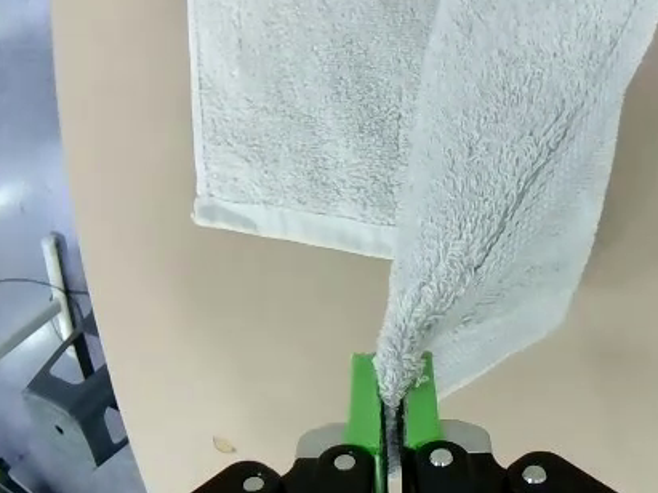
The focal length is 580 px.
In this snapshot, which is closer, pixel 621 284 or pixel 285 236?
pixel 621 284

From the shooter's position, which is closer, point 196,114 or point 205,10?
point 205,10

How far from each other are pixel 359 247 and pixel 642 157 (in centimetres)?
14.0

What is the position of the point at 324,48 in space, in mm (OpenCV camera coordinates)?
(-3, -88, 249)

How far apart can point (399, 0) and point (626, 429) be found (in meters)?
0.244

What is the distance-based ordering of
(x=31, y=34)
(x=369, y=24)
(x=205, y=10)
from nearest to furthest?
(x=369, y=24)
(x=205, y=10)
(x=31, y=34)

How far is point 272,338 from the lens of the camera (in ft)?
1.108

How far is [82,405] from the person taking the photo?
1.500 meters

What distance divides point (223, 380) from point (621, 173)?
0.896 ft

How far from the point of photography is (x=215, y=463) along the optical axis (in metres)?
0.424

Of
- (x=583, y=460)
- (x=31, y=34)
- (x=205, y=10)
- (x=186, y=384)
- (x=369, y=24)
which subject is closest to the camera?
(x=369, y=24)

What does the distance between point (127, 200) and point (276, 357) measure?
0.130 m

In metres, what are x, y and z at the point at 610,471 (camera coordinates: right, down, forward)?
(0.157, 0.130, 0.287)

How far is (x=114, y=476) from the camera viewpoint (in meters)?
2.433

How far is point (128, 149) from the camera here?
0.320 m

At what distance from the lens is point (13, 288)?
2.094 metres

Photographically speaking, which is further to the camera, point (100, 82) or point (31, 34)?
point (31, 34)

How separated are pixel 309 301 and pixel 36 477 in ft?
11.145

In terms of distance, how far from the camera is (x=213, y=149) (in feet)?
0.973

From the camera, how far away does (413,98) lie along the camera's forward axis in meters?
0.243

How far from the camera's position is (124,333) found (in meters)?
0.397

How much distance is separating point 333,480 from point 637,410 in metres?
0.231

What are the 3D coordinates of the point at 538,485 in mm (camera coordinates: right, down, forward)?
(37, 44, 94)
